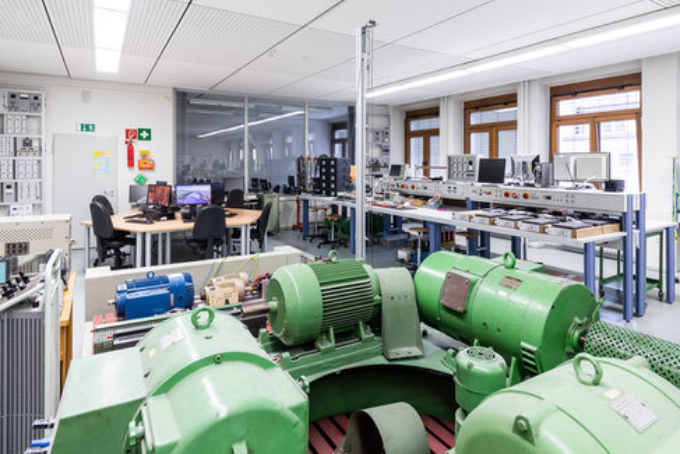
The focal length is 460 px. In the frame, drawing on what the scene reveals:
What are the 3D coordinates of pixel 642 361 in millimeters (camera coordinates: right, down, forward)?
(717, 314, 1053)

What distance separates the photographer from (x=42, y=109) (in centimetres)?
654

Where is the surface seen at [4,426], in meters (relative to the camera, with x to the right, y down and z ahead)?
(-1.29, 0.77, 1.92)

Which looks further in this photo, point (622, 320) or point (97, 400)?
point (622, 320)

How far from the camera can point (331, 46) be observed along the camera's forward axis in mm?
4728

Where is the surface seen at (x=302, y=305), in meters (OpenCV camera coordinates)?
(-0.15, 0.33, 2.03)

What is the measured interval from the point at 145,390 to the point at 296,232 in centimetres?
789

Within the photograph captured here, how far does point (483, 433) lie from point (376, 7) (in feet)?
11.0

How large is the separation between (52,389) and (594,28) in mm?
4772

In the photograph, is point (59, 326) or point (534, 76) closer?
point (59, 326)

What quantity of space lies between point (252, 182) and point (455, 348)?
6.81 m

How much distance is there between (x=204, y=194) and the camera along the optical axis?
6130 mm

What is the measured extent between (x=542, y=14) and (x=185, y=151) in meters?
6.03

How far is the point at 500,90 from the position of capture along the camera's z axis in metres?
7.26

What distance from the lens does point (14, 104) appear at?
254 inches

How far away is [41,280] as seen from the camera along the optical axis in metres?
2.00

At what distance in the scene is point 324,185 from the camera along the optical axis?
748 cm

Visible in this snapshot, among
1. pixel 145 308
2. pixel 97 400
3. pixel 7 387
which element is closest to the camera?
pixel 97 400

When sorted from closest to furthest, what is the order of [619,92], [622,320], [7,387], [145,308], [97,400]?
[97,400] < [7,387] < [145,308] < [622,320] < [619,92]

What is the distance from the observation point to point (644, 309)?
3909mm

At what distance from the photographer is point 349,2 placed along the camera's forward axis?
3413mm

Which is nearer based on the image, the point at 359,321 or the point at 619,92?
the point at 359,321

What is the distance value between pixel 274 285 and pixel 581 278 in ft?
11.5
